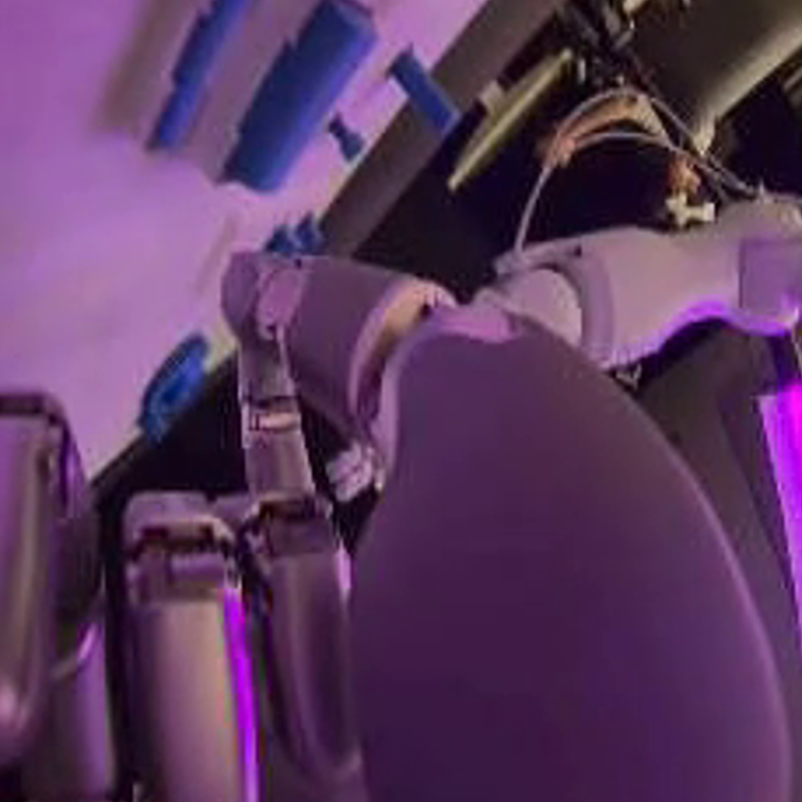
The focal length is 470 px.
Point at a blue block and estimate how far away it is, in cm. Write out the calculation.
Pixel: (295, 99)
Edges: (242, 184), (355, 3)
Size in the image = sqrt((355 - 242)^2 + (184 - 3)^2) = 213 px
Physical size: about 6.2 cm
Distance from the camera = focal length * physical size / size in the image = 470 * 6.2 / 213 = 13.7 cm
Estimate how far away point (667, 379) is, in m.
2.543
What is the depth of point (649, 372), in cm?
263.0
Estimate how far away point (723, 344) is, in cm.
223.7
